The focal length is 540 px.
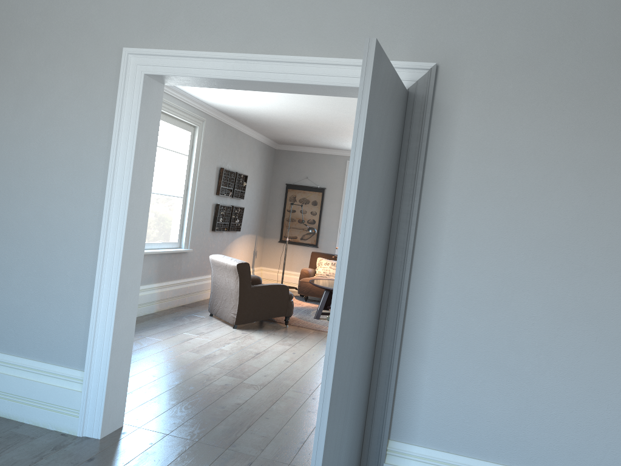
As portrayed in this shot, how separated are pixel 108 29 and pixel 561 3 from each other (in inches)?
94.1

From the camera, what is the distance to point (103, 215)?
302 centimetres

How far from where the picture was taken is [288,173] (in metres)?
10.3

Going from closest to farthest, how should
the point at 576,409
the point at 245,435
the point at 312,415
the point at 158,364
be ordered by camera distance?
the point at 576,409 → the point at 245,435 → the point at 312,415 → the point at 158,364

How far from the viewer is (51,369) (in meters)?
3.12

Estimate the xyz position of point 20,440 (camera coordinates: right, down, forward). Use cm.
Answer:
(-156, 112, 291)

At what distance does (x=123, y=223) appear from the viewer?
9.90ft

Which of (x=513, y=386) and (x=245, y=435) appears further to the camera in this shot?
(x=245, y=435)

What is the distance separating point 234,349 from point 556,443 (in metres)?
3.49

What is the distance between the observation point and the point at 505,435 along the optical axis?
2.53 meters

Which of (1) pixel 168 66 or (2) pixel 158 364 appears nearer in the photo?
(1) pixel 168 66

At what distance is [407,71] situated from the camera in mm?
2627

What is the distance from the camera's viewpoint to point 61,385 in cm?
309

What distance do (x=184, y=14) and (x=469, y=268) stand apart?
2033 millimetres

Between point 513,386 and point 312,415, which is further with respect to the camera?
point 312,415

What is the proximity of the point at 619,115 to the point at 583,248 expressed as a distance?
0.62 meters

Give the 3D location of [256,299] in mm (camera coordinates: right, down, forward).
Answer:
(-642, 793, 6396)

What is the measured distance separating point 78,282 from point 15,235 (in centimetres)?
51

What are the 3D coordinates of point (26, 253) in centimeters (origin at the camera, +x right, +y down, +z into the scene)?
(-168, 12, 319)

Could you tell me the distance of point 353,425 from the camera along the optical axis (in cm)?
244

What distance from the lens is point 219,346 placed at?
544 centimetres

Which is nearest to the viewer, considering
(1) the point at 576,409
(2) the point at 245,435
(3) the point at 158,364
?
(1) the point at 576,409

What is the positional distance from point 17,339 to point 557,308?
2.98m
